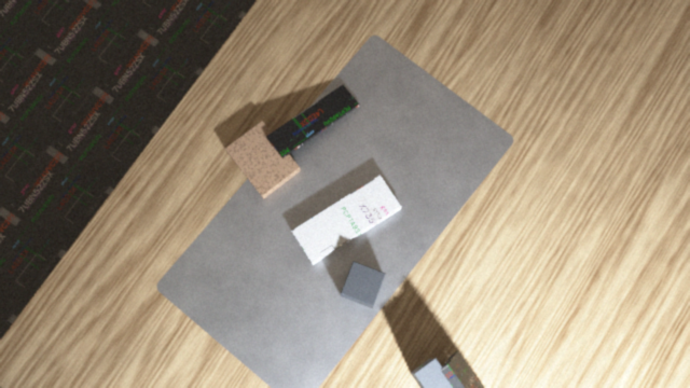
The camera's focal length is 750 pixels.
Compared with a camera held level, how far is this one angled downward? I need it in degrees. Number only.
77
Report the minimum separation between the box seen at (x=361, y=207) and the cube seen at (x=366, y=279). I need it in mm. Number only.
34
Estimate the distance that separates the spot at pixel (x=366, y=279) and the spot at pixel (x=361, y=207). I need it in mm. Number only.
120
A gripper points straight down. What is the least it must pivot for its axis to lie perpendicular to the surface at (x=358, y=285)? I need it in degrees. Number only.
0
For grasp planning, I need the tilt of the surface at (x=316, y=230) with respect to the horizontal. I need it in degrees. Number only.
0
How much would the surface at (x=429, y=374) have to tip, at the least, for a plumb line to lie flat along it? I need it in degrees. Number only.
90
